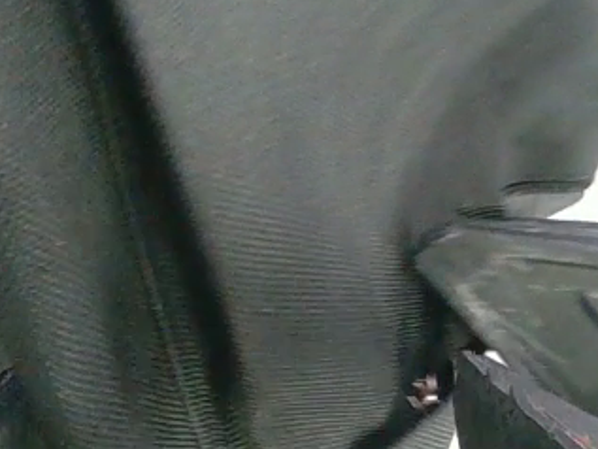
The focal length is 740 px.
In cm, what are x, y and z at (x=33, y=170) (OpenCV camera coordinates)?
(-4.0, -0.8, 11.0)

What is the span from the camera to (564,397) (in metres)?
0.171

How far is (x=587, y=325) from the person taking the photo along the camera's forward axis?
16.3 centimetres

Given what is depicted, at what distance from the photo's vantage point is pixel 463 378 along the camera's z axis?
140 millimetres

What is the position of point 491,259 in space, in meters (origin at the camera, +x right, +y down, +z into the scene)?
(0.043, 0.008, 0.165)

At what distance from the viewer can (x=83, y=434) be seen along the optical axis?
119 millimetres

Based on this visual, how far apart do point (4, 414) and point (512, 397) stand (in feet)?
0.252

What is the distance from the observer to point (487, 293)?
0.551 ft

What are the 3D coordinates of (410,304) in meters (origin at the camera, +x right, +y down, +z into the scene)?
(0.024, 0.018, 0.163)

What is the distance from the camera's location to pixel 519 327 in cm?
16.8

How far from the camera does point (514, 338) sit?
170 mm

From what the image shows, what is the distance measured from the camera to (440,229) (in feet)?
0.561

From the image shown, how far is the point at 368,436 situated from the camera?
0.517 feet
